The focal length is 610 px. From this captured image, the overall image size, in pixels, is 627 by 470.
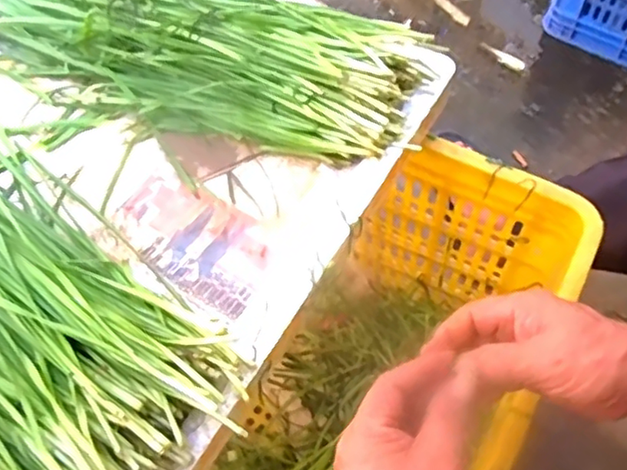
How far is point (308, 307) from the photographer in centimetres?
82.8

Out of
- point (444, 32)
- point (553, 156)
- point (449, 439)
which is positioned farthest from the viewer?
point (444, 32)

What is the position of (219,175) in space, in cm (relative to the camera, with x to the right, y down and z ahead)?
(-8.1, -5.2, 55.1)

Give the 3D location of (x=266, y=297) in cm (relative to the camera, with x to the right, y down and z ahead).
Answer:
(-3.7, 5.1, 49.2)

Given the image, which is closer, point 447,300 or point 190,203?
point 190,203

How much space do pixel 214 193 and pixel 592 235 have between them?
339 millimetres

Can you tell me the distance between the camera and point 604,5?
102.3 cm

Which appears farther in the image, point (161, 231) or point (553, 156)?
point (553, 156)

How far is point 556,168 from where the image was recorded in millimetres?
981

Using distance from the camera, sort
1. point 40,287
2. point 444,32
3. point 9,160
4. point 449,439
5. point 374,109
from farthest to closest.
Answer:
point 444,32 > point 9,160 > point 374,109 > point 40,287 > point 449,439

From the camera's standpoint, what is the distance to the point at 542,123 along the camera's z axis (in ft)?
3.370

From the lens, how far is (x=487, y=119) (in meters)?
1.026

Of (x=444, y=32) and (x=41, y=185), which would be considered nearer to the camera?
(x=41, y=185)

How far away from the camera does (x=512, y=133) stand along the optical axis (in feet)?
3.340

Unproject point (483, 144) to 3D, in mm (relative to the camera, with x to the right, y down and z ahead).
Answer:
(285, -151, 999)

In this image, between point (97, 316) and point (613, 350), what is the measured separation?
13.00 inches

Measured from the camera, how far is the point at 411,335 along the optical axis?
697 mm

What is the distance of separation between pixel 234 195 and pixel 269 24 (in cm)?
15.3

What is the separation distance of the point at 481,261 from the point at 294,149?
28.1cm

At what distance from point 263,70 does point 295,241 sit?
0.490 feet

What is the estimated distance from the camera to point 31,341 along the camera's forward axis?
15.78 inches

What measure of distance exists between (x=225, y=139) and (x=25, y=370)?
0.855 feet

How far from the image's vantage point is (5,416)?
365 mm
